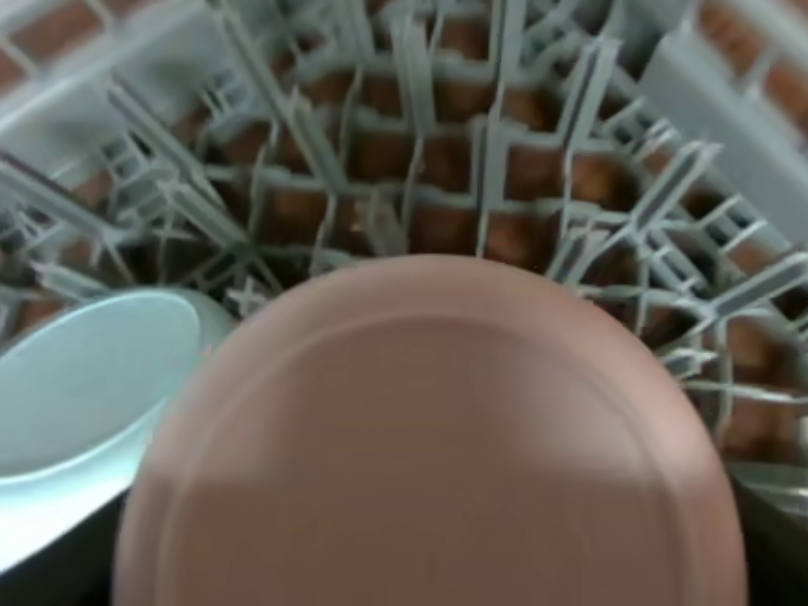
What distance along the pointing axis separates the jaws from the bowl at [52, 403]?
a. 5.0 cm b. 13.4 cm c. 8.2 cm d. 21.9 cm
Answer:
c. 8.2 cm
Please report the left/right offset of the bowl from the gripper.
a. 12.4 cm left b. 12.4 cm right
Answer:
a. 12.4 cm left
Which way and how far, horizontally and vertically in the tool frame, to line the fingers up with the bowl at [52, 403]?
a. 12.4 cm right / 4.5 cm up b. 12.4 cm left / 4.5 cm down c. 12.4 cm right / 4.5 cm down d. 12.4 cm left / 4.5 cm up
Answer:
b. 12.4 cm left / 4.5 cm down
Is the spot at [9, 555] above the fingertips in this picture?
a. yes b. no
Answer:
b. no
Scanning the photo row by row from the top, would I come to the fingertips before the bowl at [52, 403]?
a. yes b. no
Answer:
b. no
